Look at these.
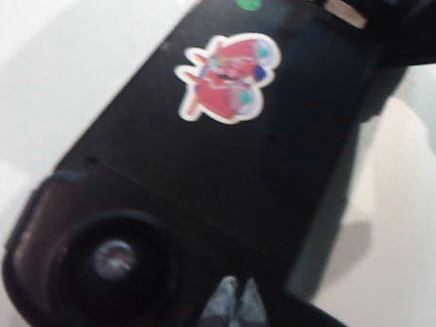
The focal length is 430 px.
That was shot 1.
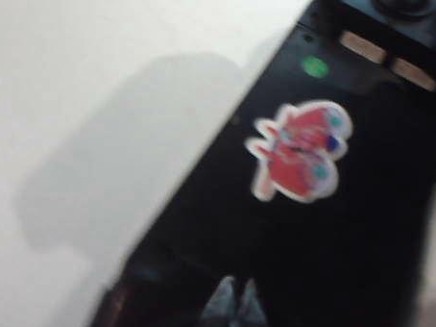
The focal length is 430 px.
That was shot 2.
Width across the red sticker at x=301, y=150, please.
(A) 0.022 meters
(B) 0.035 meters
B

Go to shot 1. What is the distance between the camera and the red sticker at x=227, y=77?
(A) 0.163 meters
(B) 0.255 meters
A

